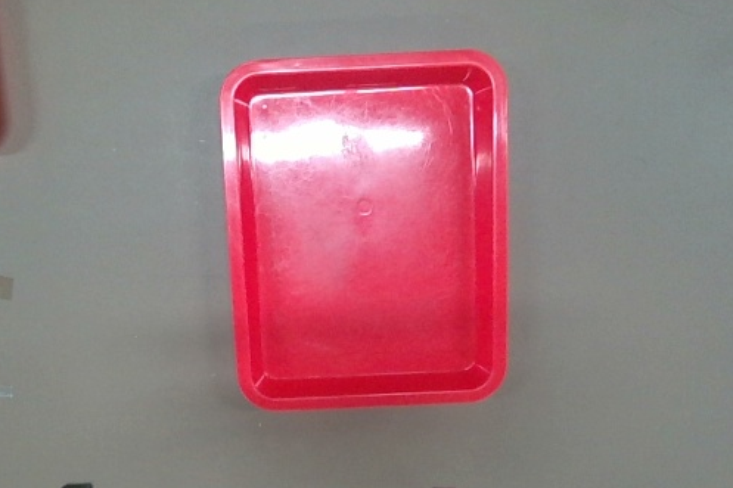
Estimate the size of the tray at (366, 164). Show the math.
True size ≈ 32.7 cm
Opposite edges: (361, 57), (379, 404)
Size in the image = √((379 − 361)² + (404 − 57)²) = 347 px
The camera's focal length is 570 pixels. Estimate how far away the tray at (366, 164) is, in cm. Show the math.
Distance from the camera = focal length × true size ÷ size in the image = 570 × 32.7 ÷ 347 = 53.7 cm
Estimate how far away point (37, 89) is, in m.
0.55
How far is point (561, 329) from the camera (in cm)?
57.8
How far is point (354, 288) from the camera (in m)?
0.57
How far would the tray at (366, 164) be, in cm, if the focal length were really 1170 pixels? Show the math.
Distance from the camera = focal length × true size ÷ size in the image = 1170 × 32.7 ÷ 347 = 110.3 cm
